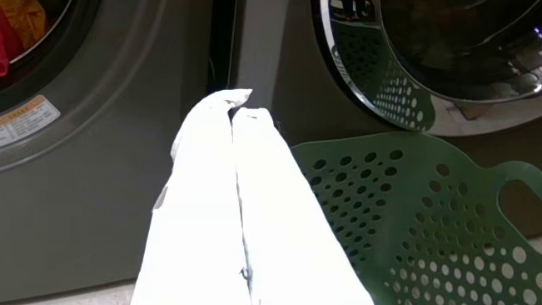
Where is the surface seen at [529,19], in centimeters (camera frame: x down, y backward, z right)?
(-16.9, -74.8, 32.2)

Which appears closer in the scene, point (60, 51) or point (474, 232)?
point (60, 51)

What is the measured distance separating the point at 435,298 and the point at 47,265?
1.901ft

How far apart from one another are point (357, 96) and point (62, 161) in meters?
0.39

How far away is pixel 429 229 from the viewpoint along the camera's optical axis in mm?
843

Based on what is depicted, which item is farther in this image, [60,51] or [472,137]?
[472,137]

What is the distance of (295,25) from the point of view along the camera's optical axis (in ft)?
2.15

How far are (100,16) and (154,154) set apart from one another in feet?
0.67

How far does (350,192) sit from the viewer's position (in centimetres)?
83.4

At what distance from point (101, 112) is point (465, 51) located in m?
0.48

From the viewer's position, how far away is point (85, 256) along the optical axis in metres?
0.80

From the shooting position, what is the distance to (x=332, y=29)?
2.162 feet

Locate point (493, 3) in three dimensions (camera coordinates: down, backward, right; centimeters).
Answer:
(-18.2, -71.5, 26.7)

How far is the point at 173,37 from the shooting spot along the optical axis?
2.093 ft

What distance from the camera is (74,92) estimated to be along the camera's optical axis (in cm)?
65.5

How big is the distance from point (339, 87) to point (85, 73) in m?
0.32

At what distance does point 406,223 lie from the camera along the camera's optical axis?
34.44 inches

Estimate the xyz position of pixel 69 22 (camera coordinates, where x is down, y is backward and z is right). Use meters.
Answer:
(-0.154, -0.608, -0.236)

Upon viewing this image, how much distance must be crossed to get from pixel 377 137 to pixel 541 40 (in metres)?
0.24

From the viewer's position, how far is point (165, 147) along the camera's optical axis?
2.383 feet
